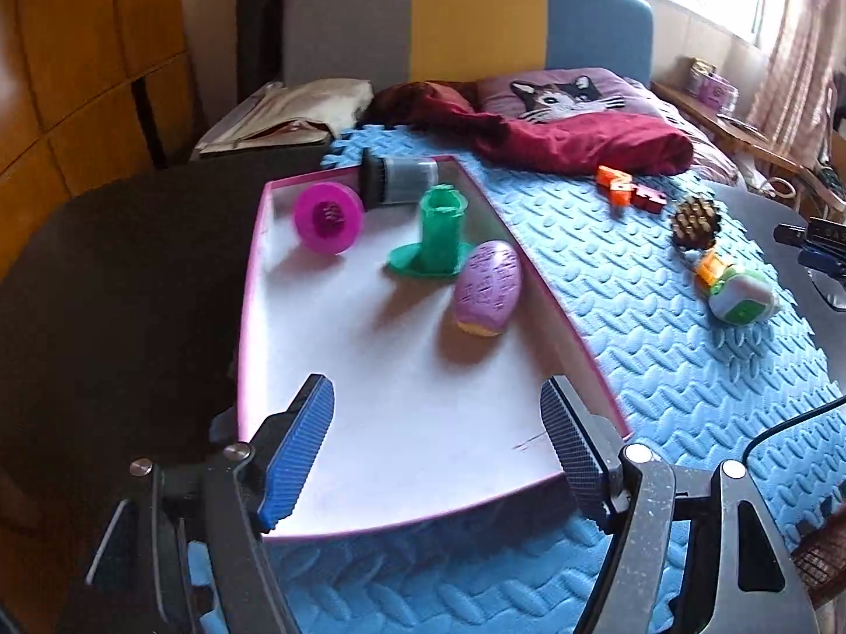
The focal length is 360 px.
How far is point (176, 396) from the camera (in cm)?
19.5
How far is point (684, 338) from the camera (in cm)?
23.3
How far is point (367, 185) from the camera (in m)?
0.289
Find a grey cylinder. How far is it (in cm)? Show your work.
Pixel: (401, 180)
Edges: (357, 179), (438, 179)
Size in pixels = 438 - 357 = 81 px
Real size ≈ 7.1 cm
Distance = focal length · real size / size in pixels = 360 · 7.1 / 81 = 31.6 cm
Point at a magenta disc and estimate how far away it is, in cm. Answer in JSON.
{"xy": [328, 219], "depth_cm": 27.5}
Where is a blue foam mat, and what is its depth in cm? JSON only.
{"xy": [643, 320], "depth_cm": 24.6}
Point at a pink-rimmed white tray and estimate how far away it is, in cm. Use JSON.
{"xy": [381, 413], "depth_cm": 18.9}
